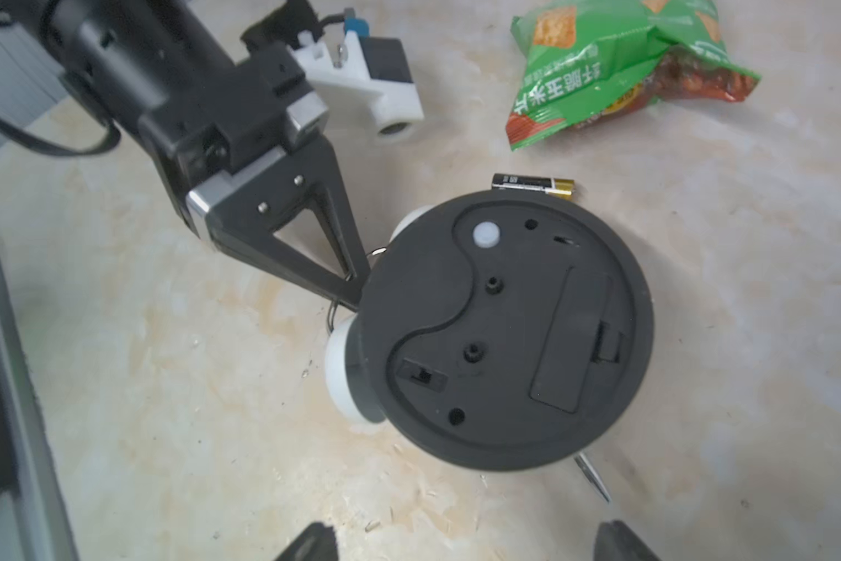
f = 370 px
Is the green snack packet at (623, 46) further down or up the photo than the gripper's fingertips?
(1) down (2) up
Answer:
2
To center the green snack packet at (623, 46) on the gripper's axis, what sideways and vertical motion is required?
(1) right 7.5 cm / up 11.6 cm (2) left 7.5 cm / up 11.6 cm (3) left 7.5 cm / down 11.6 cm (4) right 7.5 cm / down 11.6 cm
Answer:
1
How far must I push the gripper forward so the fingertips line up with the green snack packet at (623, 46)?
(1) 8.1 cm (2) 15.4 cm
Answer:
2
